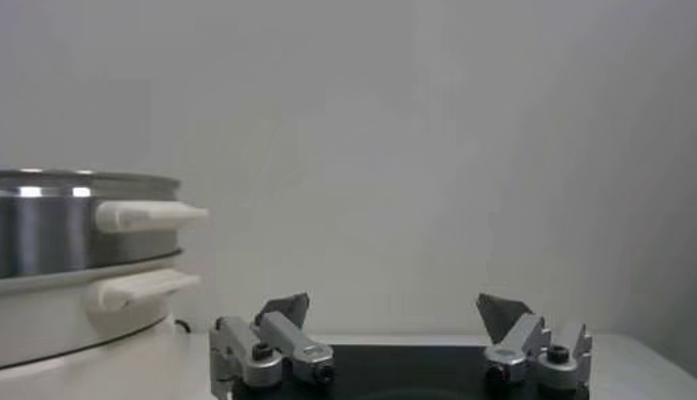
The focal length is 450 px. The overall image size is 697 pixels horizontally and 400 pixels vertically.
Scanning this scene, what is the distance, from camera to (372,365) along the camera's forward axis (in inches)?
6.05

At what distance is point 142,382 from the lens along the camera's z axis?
1.246ft

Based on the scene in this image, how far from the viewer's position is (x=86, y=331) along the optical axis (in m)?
0.337

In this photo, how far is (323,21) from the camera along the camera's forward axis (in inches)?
26.10

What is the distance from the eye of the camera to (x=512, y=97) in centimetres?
63.6

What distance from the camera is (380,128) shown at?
2.153 ft

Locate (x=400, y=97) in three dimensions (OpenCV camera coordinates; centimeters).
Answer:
(7.8, -15.2, 65.4)

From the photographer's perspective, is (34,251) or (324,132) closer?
(34,251)

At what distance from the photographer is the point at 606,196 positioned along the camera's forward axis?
24.71 inches

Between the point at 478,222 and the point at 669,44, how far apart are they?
0.374 meters

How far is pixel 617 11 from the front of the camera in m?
0.614

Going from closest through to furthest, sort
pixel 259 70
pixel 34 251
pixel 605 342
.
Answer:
pixel 34 251, pixel 605 342, pixel 259 70

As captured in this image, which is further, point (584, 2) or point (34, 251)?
point (584, 2)

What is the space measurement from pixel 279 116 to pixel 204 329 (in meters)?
0.350

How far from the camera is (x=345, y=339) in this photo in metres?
0.654

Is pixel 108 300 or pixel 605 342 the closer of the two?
pixel 108 300

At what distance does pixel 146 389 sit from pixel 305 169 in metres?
0.370

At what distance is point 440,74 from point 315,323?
0.417 metres

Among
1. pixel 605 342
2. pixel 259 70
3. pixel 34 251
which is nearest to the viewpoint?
pixel 34 251

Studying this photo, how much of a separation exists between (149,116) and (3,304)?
0.466 m

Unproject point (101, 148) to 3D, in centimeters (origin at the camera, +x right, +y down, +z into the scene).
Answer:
(-39.3, -8.2, 73.1)

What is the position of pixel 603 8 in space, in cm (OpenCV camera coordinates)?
(36.8, -27.6, 61.6)

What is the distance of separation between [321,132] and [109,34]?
0.375 metres
